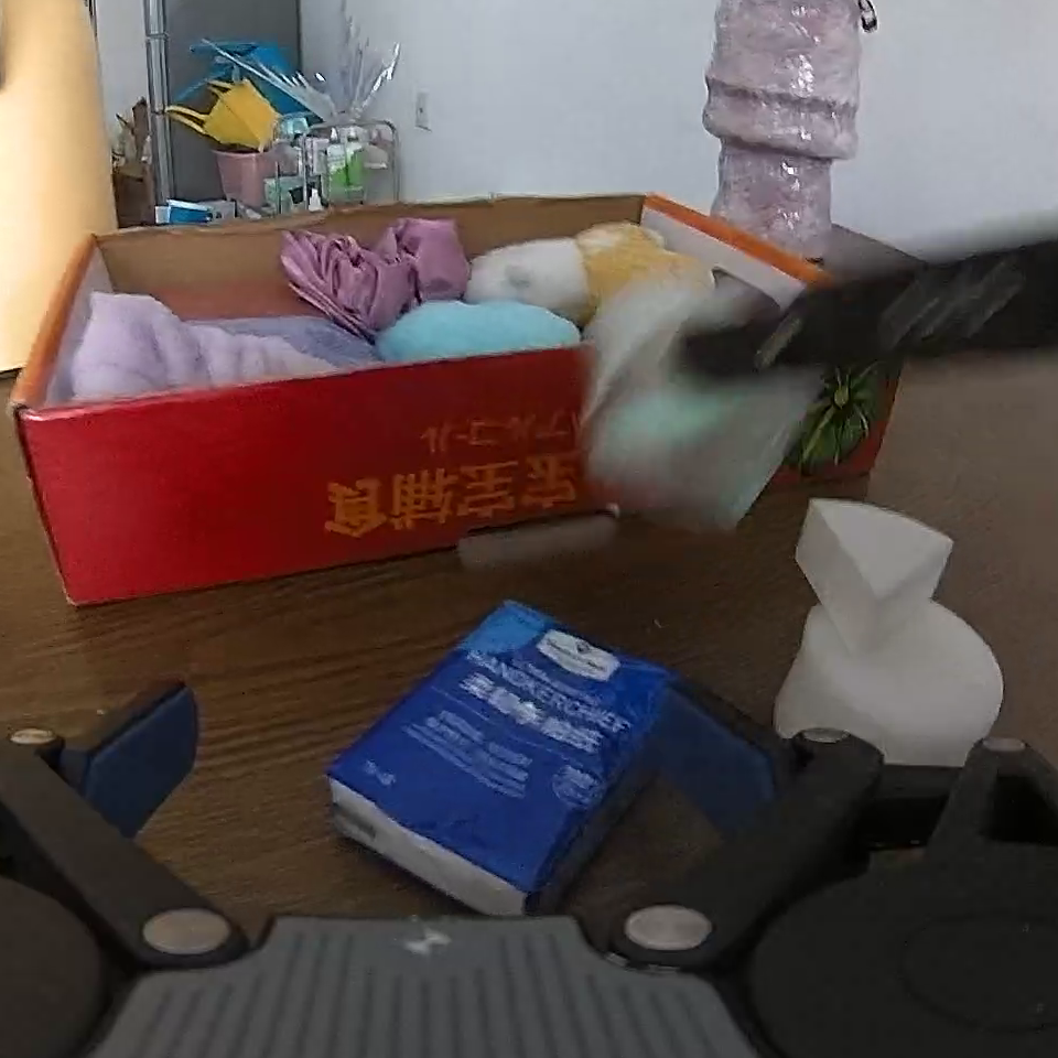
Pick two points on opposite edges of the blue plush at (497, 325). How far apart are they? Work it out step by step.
Physical size ≈ 8.9 cm
Edges: (379, 335), (566, 320)
Size in the image = √((566 - 379)² + (335 - 320)²) = 188 px
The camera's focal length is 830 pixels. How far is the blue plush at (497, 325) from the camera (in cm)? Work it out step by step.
Distance = focal length × physical size / size in the image = 830 × 8.9 / 188 = 39.3 cm
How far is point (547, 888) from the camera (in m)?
0.149
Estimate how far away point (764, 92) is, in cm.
55.4
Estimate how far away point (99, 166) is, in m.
0.411
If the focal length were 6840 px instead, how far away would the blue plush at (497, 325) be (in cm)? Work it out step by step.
Distance = focal length × physical size / size in the image = 6840 × 8.9 / 188 = 323.8 cm
